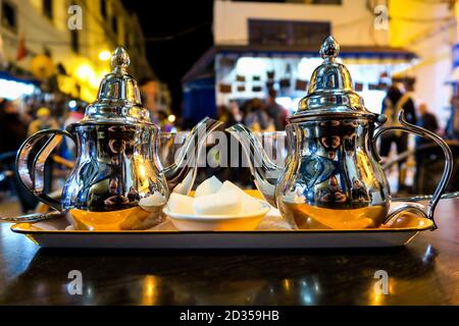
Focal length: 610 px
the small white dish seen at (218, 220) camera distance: 498 millimetres
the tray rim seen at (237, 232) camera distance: 488 millimetres
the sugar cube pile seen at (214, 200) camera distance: 515 millimetres
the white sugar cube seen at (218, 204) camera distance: 512 millimetres
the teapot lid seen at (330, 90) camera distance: 542 millimetres
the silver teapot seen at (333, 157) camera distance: 525 millimetres
